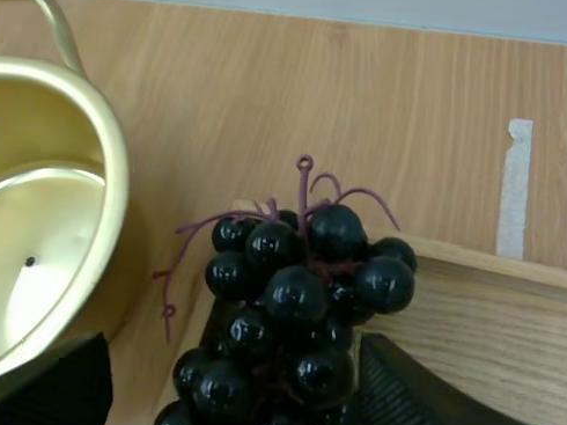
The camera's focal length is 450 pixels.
[request] Camera distance of the spot at pixel 507,110 in metres?
[reply] 0.245 m.
[request] Order the spot at pixel 262,349 and the table located at 235,89 by distance to the camera: which is closest?
[reply] The spot at pixel 262,349.
[request] what depth is the pot located at 4,240 at
(Unit: metres)
[reply] 0.244 m.
